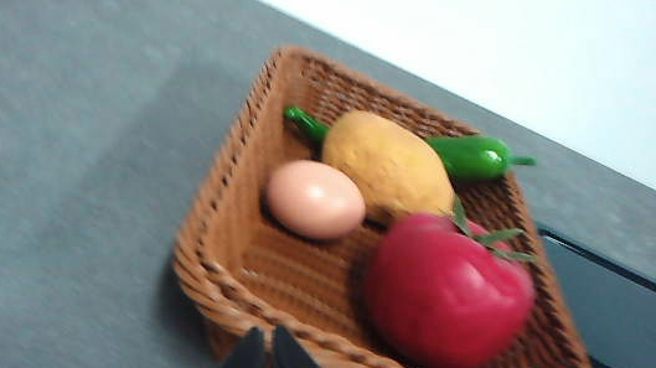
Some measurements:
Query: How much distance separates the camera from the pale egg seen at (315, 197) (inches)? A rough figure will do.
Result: 12 inches
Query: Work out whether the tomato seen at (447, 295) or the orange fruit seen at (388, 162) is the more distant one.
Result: the orange fruit
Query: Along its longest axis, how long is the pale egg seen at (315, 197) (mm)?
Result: 61 millimeters
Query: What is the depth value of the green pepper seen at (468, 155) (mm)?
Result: 395 millimeters
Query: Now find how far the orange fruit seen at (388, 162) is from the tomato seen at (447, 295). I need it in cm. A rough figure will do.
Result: 12 centimeters
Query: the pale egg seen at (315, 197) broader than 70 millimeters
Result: no
